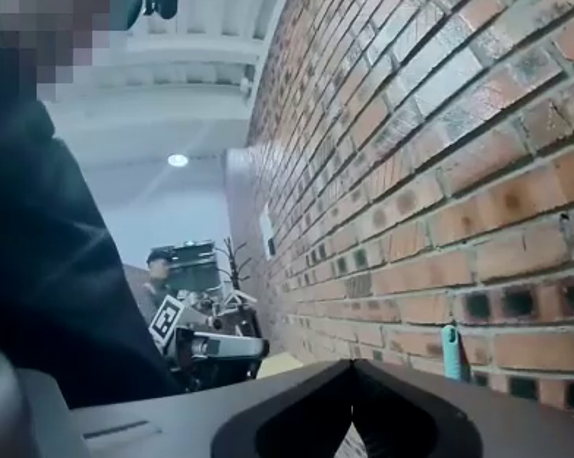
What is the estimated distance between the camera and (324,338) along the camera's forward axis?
0.73m

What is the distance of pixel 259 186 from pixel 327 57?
3.390 ft

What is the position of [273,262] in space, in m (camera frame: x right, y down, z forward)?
(-0.088, 0.205, 1.371)

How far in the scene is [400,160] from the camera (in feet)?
1.07

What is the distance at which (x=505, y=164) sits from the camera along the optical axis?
16.4 cm

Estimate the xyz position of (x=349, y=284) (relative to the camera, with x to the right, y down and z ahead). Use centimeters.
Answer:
(15.3, 14.0, 52.6)

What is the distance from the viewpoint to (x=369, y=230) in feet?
1.40

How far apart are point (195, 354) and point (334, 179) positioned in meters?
0.47

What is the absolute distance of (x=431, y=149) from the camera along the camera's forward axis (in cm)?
26.5

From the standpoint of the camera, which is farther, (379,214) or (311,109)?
(311,109)

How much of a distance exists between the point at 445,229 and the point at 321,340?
68.1 cm

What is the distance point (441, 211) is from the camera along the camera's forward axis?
25.7cm

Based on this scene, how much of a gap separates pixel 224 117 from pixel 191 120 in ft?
0.86

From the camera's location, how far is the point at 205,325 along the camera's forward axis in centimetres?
33.5

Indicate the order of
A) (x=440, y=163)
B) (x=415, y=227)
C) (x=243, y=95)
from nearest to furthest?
(x=440, y=163) → (x=415, y=227) → (x=243, y=95)

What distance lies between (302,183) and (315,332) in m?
0.57

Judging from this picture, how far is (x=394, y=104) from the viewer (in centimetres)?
32.6

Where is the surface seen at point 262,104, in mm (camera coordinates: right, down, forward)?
(-173, -750, 1304)

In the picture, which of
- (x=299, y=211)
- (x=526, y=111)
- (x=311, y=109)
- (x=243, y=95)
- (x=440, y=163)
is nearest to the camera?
(x=526, y=111)

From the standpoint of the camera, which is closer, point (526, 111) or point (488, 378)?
point (526, 111)

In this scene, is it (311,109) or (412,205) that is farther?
(311,109)

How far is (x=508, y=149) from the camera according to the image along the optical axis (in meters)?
0.16

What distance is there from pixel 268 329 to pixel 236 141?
1785 mm
